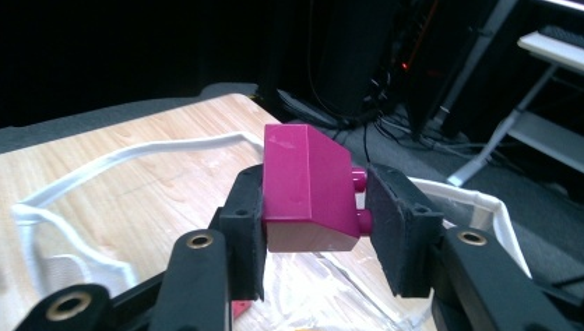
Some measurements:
Ranking pixel column 565, row 201 and pixel column 158, row 129 by distance from the camera, which comes out farther? Pixel column 565, row 201 is further.
Guess how far pixel column 329, row 53 is from the lens. (in m) 1.55 metres.
Which has the larger depth value, pixel column 291, row 285 or pixel column 175, row 101? Pixel column 175, row 101 lies farther out.
pixel column 535, row 138 further from lens than pixel column 70, row 106
Return a boolean. true
How far are pixel column 158, row 129 and pixel column 70, row 106 from each other? (in m) Somewhere around 1.07 metres.
What is the distance between pixel column 329, row 53 and pixel column 291, row 285, measured point to point? (in m) 1.41 metres or so.
